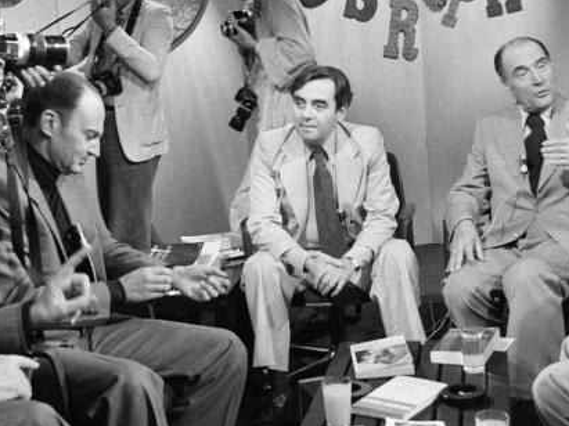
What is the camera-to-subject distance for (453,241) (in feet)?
13.1

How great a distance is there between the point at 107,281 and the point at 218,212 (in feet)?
9.50

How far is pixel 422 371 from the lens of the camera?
2961 mm

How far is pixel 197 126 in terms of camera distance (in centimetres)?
615

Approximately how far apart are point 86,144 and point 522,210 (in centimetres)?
175

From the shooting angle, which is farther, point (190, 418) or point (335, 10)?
point (335, 10)

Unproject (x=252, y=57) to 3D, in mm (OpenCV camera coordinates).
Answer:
(-160, -787, 5291)

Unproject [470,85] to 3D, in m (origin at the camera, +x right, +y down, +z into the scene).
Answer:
(1.06, -0.73, 5.93)

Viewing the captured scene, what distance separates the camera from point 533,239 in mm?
3919

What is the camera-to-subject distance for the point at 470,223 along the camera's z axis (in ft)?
13.1

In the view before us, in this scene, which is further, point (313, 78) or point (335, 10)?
point (335, 10)

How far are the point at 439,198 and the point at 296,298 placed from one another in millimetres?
2344

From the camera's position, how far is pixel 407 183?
20.1ft

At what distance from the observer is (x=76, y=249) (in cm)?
315

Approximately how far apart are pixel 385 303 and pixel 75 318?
4.46 ft

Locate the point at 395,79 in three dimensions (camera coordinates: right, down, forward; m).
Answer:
(0.64, -0.77, 6.03)

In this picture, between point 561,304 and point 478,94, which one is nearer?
point 561,304

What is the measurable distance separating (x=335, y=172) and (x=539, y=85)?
2.82 feet

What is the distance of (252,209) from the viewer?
13.6 feet

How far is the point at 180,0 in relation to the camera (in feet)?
19.8

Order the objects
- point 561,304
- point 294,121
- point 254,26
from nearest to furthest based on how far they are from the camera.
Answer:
point 561,304, point 294,121, point 254,26

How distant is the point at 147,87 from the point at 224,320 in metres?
1.44

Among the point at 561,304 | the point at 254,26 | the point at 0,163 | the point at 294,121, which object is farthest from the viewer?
the point at 254,26
